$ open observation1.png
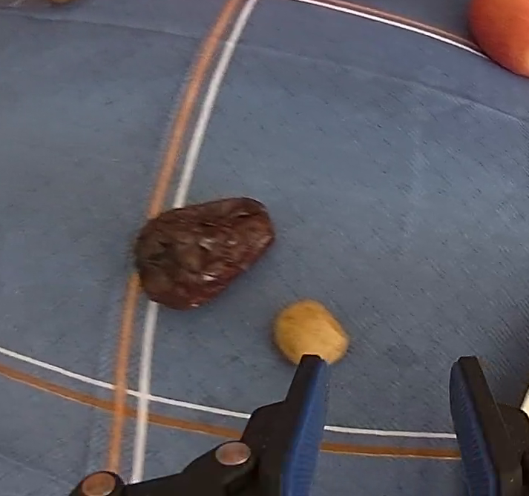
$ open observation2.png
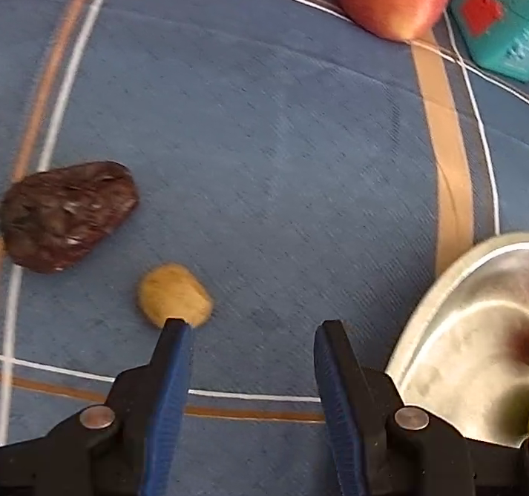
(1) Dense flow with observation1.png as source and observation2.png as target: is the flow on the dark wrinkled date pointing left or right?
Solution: Left.
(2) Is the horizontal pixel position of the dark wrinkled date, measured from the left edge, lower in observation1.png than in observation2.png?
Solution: No.
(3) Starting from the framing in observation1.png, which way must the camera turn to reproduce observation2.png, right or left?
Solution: Right.
